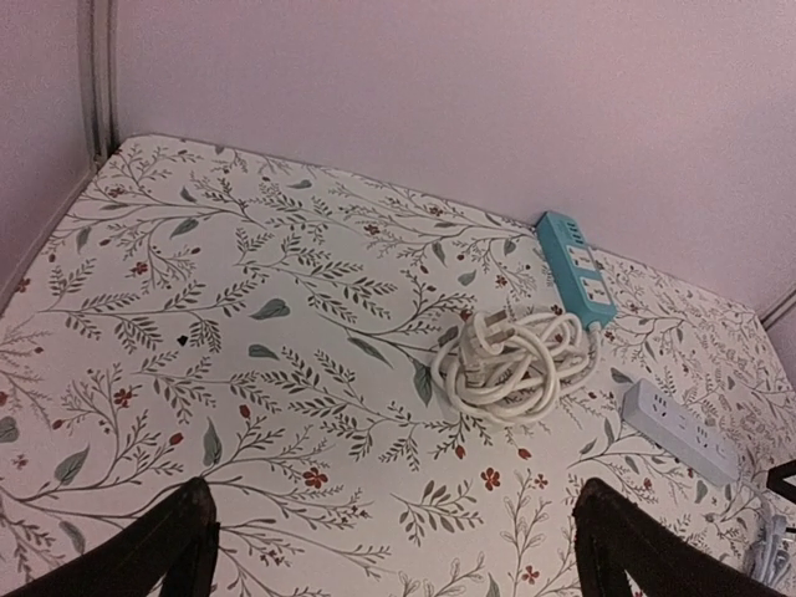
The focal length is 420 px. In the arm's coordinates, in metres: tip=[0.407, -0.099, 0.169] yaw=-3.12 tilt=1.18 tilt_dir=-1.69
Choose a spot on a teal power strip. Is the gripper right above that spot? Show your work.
Teal power strip: at (576, 264)
Where the gripper would land: (304, 562)
Error right in the picture ≈ 0.260 m
Error up in the picture ≈ 0.299 m
Picture right, in the arm's axes = (cos(yaw), sin(yaw)) = (cos(-3.12), sin(-3.12)) = (-1.000, -0.022)
Picture up, in the arm's axes = (-sin(yaw), cos(yaw)) = (0.022, -1.000)
Move = error right × picture right + error up × picture up = 0.260 × (-1.000, -0.022) + 0.299 × (0.022, -1.000) = (-0.253, -0.305) m
Goal = tip + move = (0.407, -0.099) + (-0.253, -0.305) = (0.154, -0.404) m
Length of the move = √((-0.253)² + (-0.305)²) = 0.396 m
Lined up (within 0.02 m)? 0.396 ≥ 0.02, so no
